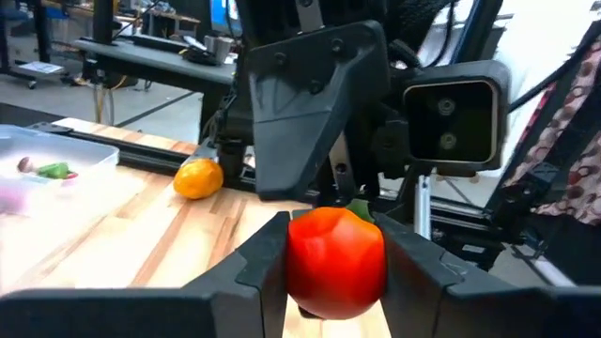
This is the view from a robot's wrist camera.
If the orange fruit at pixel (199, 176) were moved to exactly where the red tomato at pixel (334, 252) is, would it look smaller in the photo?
No.
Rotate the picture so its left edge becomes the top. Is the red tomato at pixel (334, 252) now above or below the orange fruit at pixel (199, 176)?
Below.
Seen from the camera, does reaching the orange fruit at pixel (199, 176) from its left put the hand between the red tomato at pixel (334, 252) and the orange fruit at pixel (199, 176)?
No.
